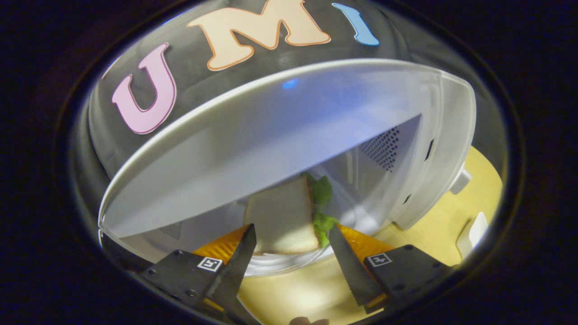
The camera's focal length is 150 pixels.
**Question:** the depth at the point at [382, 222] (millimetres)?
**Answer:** 150mm.

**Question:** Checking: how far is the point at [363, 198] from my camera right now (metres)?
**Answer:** 0.186m.

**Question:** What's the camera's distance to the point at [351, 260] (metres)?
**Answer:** 0.074m.

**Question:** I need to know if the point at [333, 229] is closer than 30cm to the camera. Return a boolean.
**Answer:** True

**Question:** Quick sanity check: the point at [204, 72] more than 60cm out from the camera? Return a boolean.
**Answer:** False

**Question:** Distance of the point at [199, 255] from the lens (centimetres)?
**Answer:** 6.8cm.

